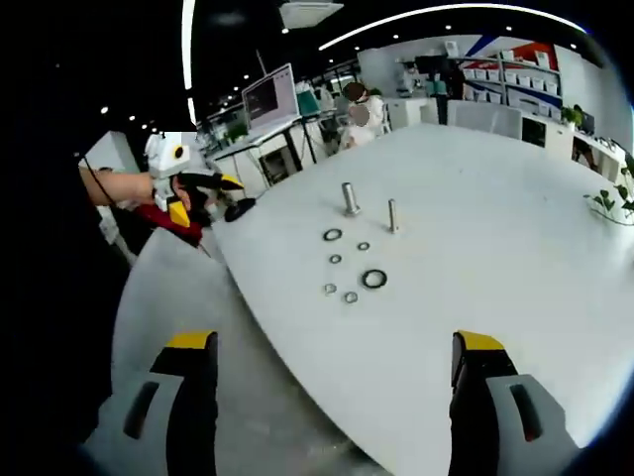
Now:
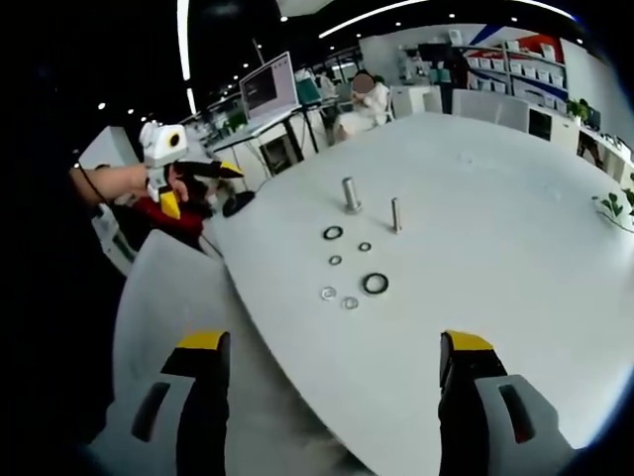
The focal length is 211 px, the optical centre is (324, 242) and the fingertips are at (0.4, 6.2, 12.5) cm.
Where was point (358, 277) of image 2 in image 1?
[357, 273]
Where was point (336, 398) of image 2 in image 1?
[341, 392]
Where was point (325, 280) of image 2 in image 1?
[326, 277]
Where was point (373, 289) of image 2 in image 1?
[373, 284]
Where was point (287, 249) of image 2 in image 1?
[288, 250]
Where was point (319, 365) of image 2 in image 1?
[323, 359]
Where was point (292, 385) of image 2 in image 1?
[298, 382]
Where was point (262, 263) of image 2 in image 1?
[263, 264]
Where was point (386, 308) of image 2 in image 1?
[386, 302]
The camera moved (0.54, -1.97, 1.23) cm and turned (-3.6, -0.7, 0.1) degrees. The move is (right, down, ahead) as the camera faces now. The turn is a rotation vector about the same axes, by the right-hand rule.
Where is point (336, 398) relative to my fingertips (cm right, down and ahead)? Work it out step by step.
Match in image 1: (341, 392)
Lens distortion: too large to triangulate
Depth by eye ≈ 16.8 cm
Right of the camera ≈ 1.2 cm
Down from the camera ≈ 15.6 cm
From the fingertips = (right, down, depth) − fingertips = (1.2, 15.6, 16.8) − (0.4, 6.2, 12.5) = (0.8, 9.4, 4.3) cm
Between the fingers? no
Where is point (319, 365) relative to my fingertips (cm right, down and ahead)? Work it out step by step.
Match in image 1: (323, 359)
Lens distortion: too large to triangulate
Depth by eye ≈ 20.1 cm
Right of the camera ≈ -0.5 cm
Down from the camera ≈ 13.4 cm
From the fingertips = (right, down, depth) − fingertips = (-0.5, 13.4, 20.1) − (0.4, 6.2, 12.5) = (-0.9, 7.2, 7.6) cm
Between the fingers? no
